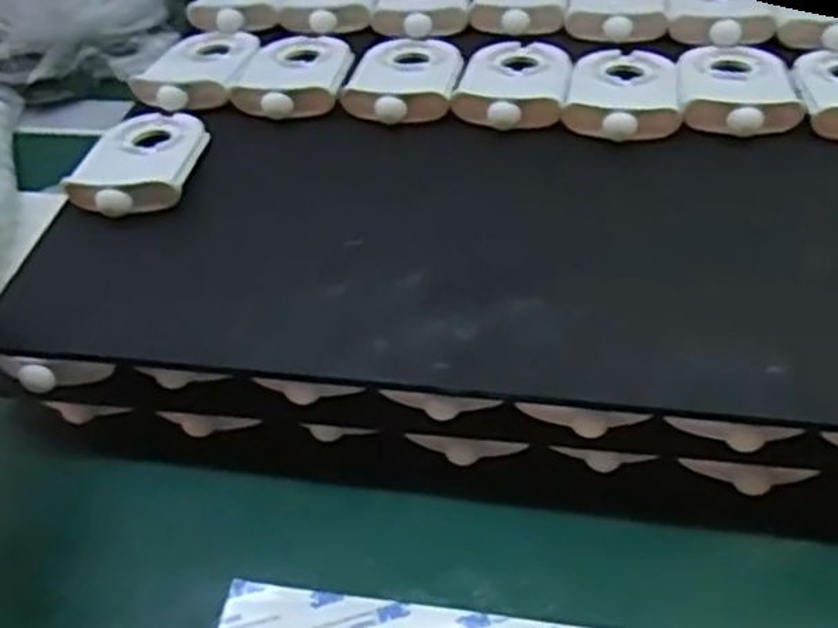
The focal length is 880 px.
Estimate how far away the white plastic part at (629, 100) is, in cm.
47.0
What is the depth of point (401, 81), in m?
0.489
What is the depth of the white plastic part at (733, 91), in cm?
46.8
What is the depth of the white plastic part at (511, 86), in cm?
48.5
